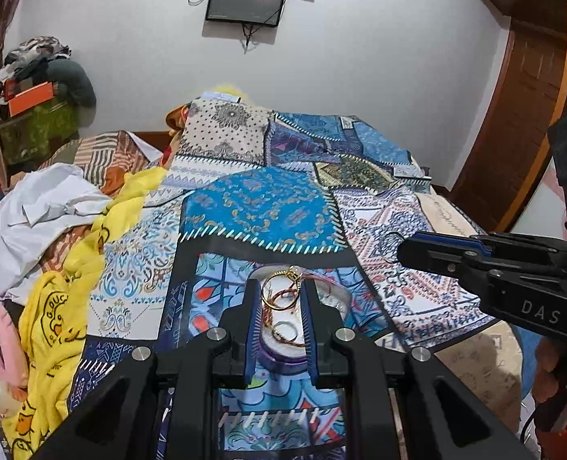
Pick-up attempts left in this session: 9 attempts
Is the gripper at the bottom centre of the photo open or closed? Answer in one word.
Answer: Open
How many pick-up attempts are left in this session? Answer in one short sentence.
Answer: There are 9 attempts left in this session.
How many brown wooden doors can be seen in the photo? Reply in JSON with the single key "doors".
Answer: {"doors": 1}
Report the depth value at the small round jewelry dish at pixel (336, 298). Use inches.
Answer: 9.2in.
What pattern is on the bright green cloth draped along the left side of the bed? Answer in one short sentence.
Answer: The cloth draped along the left side is yellow with a dark pattern, not green.
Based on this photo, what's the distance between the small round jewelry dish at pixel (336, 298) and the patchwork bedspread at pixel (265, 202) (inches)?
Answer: 7.4in.
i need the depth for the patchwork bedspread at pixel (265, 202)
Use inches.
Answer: 14.4in.
